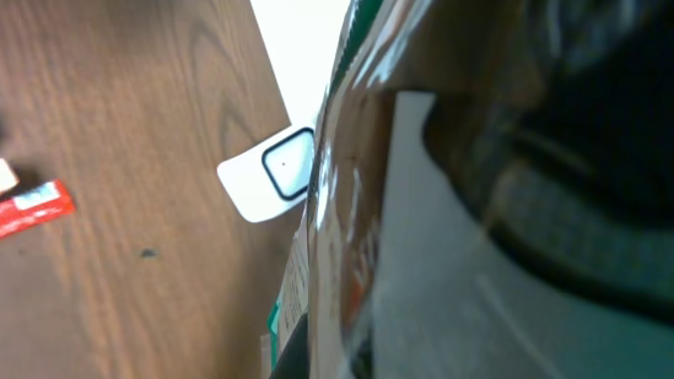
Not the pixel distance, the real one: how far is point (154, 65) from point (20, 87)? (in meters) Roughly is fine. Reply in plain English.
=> The distance is about 0.14 m.
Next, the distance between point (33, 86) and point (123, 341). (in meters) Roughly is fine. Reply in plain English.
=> ~0.27 m
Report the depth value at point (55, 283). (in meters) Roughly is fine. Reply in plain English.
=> 0.37 m, roughly.
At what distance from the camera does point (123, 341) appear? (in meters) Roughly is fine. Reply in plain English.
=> It's 0.40 m away.
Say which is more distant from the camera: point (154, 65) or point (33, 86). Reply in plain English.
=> Point (154, 65) is the more distant one.
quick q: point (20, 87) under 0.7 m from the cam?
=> yep
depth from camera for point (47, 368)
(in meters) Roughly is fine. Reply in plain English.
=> 0.36 m or so.
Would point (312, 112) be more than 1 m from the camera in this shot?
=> nope
